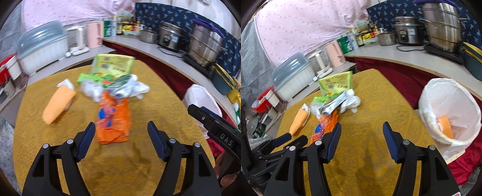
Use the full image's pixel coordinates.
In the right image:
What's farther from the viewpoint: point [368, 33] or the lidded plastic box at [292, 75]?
point [368, 33]
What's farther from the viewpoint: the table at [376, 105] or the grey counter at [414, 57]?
the grey counter
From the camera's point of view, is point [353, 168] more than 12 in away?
no
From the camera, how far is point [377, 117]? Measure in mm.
about 266 mm
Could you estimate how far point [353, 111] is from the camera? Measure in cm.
about 30.7 cm
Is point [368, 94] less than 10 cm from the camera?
no
